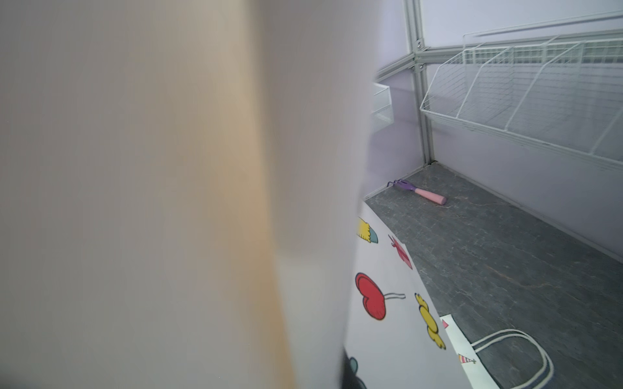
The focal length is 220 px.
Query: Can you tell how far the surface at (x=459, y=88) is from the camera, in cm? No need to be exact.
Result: approximately 63 centimeters
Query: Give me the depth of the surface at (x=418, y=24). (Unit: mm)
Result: approximately 670 millimeters
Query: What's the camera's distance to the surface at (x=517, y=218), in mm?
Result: approximately 580 millimeters
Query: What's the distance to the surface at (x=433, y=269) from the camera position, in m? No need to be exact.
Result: approximately 0.57 meters
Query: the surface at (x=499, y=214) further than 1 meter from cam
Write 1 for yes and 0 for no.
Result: 0
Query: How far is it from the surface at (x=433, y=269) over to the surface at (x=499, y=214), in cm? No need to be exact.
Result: approximately 25 centimeters
